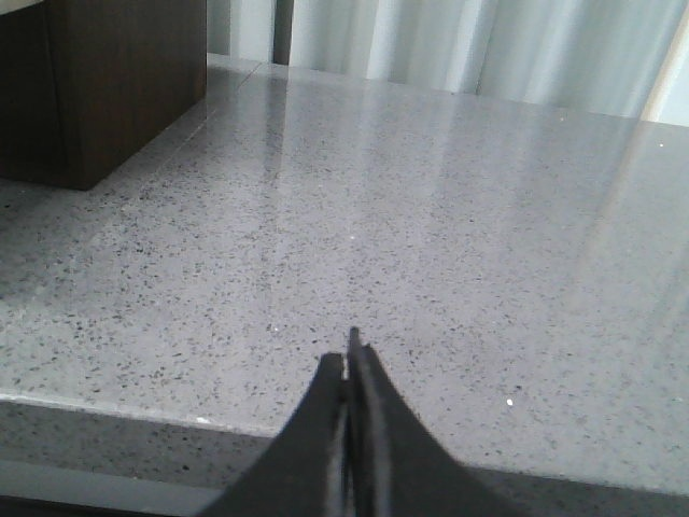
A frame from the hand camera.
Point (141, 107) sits 0.409 metres from the camera.
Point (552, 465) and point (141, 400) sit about 0.164 metres from each other.
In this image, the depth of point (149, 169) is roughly 0.392 metres.
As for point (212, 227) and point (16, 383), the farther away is point (212, 227).
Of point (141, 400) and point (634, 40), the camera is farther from point (634, 40).
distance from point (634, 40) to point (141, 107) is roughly 0.649 metres
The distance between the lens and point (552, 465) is 0.210 metres.
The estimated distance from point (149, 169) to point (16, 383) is 0.214 metres.
